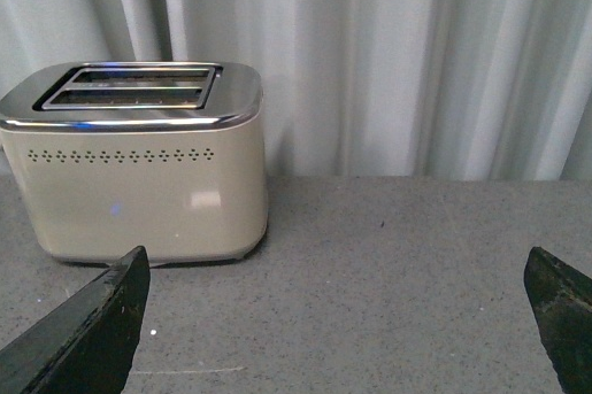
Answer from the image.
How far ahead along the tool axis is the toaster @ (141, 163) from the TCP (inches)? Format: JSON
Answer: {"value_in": 11.0}
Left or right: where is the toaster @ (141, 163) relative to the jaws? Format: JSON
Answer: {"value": "left"}
